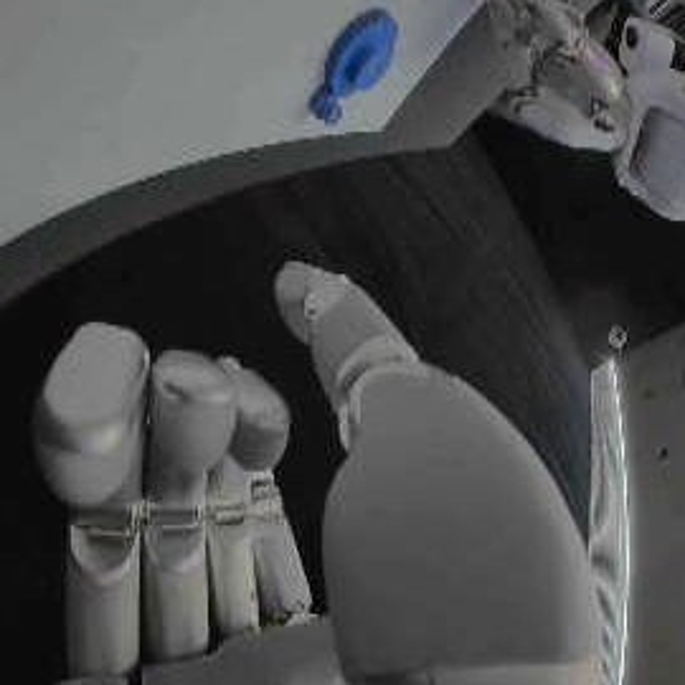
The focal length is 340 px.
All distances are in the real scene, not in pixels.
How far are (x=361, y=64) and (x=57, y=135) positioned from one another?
0.618ft

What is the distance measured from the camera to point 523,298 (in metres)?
1.856

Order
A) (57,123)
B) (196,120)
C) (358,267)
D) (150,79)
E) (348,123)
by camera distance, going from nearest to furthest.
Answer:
1. (57,123)
2. (150,79)
3. (196,120)
4. (348,123)
5. (358,267)

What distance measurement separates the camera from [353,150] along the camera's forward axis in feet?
1.324

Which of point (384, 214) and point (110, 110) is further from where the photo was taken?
point (384, 214)

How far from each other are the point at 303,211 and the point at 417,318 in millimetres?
450

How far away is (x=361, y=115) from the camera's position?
1.072 feet

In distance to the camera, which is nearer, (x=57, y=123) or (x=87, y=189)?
(x=57, y=123)

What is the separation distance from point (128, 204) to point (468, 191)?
1952 millimetres

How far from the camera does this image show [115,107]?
124 mm

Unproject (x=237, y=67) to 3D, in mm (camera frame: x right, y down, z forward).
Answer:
(-55, -125, 166)

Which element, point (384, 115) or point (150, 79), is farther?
point (384, 115)

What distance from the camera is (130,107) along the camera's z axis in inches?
5.19

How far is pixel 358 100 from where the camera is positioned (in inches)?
11.69

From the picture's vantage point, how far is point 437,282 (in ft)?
4.167

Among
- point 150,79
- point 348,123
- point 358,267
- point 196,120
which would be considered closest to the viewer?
point 150,79

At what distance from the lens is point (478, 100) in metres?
0.574

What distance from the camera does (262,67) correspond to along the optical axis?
180 mm

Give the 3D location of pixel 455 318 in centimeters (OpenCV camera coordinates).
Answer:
(42.6, -8.1, 126.9)

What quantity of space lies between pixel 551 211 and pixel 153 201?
9.613 feet

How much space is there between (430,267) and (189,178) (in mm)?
1145

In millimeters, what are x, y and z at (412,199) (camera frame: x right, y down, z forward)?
(289, -479, 1382)

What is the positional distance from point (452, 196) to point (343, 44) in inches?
63.89
